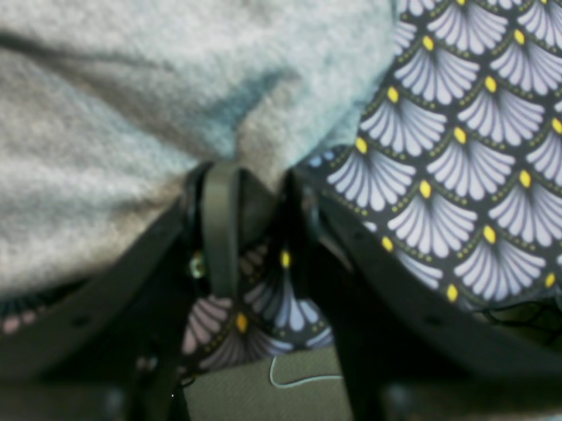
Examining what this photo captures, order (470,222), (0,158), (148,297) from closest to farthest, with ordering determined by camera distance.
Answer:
(148,297)
(0,158)
(470,222)

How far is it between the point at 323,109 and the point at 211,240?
62 mm

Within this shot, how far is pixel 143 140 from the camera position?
0.366 feet

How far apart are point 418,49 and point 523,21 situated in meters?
0.056

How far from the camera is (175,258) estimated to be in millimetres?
82

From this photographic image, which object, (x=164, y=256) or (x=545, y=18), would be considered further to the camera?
(x=545, y=18)

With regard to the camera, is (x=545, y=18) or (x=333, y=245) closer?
(x=333, y=245)

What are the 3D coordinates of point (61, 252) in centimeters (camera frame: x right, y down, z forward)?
(-7.4, 1.4, 10.3)

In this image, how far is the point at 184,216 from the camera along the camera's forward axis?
0.088 m

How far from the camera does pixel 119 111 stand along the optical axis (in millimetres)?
110

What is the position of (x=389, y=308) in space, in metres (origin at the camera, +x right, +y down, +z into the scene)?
(0.020, 0.018, 0.062)

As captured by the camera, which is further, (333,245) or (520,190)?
(520,190)

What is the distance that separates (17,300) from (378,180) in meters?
0.150

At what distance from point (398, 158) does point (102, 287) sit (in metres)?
0.129

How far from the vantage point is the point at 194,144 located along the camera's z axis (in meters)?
0.114

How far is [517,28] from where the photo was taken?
16.2 centimetres

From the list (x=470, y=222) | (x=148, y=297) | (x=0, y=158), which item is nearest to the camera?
(x=148, y=297)

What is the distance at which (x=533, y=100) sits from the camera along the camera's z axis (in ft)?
0.521

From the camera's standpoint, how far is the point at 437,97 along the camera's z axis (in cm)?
15.3

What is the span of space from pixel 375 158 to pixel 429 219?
0.117 feet

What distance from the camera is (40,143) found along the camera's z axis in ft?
0.347

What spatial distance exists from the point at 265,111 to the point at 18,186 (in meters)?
0.087

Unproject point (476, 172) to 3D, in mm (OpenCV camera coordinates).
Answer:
(88, -17, 151)
